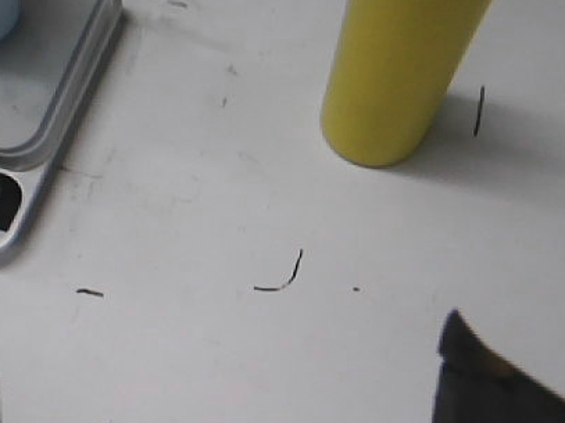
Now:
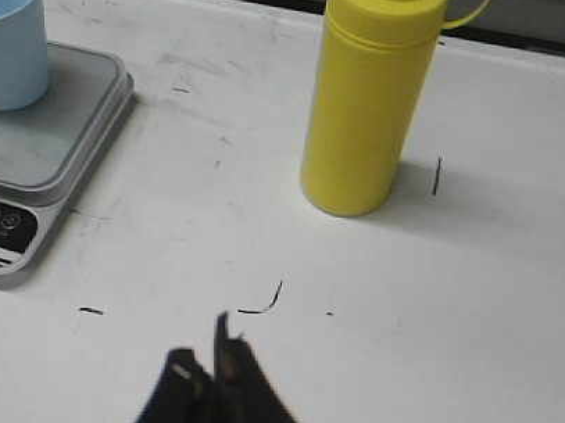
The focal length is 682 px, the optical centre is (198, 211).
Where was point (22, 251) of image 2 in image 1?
[6, 228]
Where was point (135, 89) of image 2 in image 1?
[124, 6]
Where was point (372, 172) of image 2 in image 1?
[410, 123]
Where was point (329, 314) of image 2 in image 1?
[356, 289]
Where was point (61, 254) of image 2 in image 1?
[51, 223]
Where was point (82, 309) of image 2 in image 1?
[80, 291]
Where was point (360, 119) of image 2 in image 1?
[401, 72]
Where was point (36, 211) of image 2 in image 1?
[18, 176]
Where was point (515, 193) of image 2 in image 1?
out of view
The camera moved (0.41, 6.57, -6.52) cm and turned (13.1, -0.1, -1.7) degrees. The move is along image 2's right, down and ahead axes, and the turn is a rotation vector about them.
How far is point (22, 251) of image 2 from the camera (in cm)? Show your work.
In image 1: (6, 228)
Lens distortion: small
Without the rotation = (6, 228) rotated by (-13.1, 0.1, 1.7) degrees = (-2, 382)
Parallax in y = 382 − 251 = 131 px
Pixels from centre = 382 − 211 = 171 px
Depth = (focal length × move down − pixels from centre × move ahead) ÷ parallax = (682 × 6.57 − 171 × (-6.52)) ÷ 131 = (4480.74 − (-1114.92)) ÷ 131 = 5595.66 ÷ 131 = 42.7 cm
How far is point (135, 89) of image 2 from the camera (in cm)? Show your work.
In image 1: (124, 6)
Lens distortion: small
Without the rotation = (124, 6) rotated by (-13.1, 0.1, 1.7) degrees = (132, 166)
Parallax in y = 166 − 89 = 77 px
Pixels from centre = 166 − 211 = -45 px
Depth = (focal length × move down − pixels from centre × move ahead) ÷ parallax = (682 × 6.57 − (-45) × (-6.52)) ÷ 77 = (4480.74 − 293.4) ÷ 77 = 4187.34 ÷ 77 = 54.4 cm
